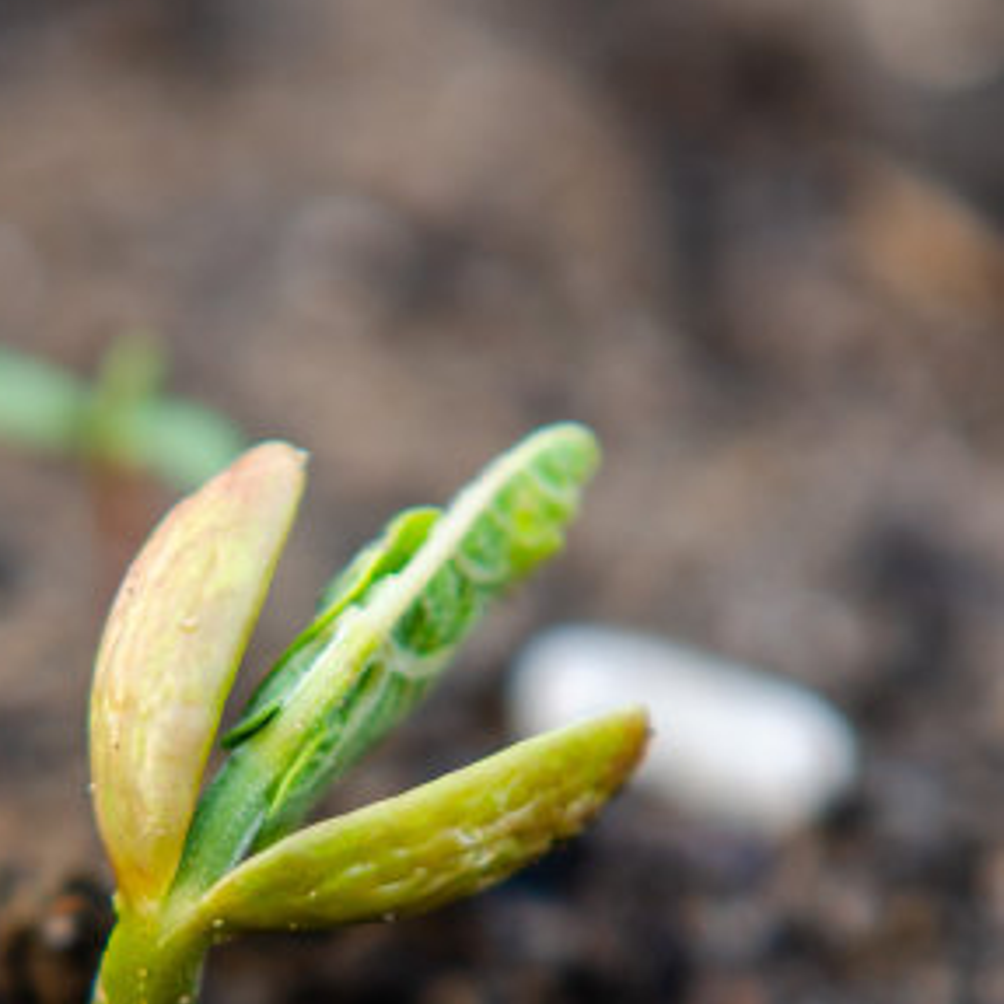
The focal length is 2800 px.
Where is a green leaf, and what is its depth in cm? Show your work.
Position in the image: (180, 659)
Edge pixels: (120, 893), (250, 449)
Size in pixels = sqrt((250 - 120)^2 + (893 - 449)^2) = 463 px
Actual size: about 1.8 cm
Depth = focal length * actual size / size in pixels = 2800 * 1.8 / 463 = 10.9 cm
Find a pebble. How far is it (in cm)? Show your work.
Position in the image: (694, 725)
Edge pixels: (519, 655), (851, 785)
Size in pixels = sqrt((851 - 519)^2 + (785 - 655)^2) = 357 px
Actual size: about 2.0 cm
Depth = focal length * actual size / size in pixels = 2800 * 2.0 / 357 = 15.7 cm
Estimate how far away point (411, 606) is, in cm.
11.1
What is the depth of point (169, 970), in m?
0.112
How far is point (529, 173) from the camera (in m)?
0.206
